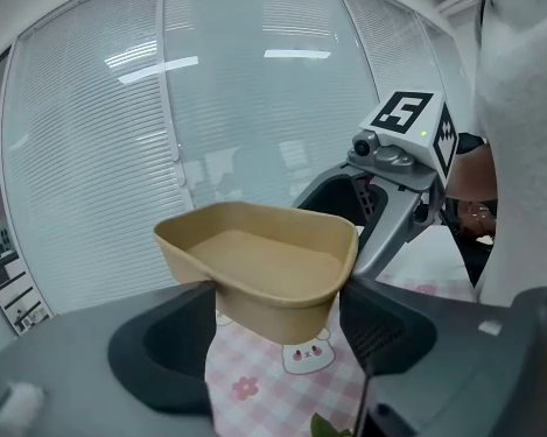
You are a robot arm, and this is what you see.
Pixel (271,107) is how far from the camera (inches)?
Approximately 26.2 in.
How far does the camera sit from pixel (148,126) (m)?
About 0.556 m.
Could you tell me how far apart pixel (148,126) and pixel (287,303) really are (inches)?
That's roughly 31.5 in.
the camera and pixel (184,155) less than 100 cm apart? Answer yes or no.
Yes.
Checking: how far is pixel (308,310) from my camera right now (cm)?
Estimated at 7.4 cm.
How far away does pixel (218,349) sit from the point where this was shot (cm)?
Pixel (218,349) sits about 26.0 cm away.
